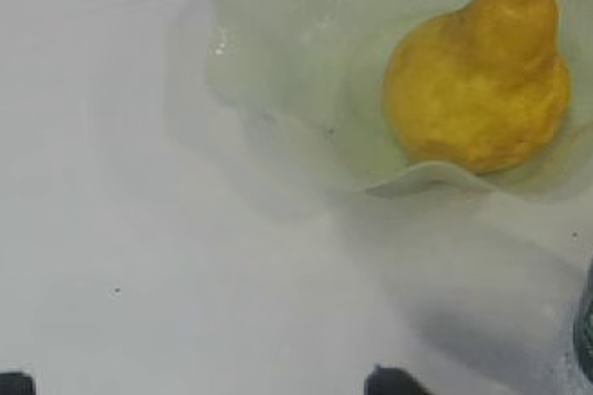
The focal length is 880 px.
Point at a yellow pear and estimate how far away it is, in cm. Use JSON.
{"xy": [476, 85], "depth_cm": 34.6}
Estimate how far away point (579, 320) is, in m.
0.302
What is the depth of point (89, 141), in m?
0.446
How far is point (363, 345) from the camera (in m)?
0.354
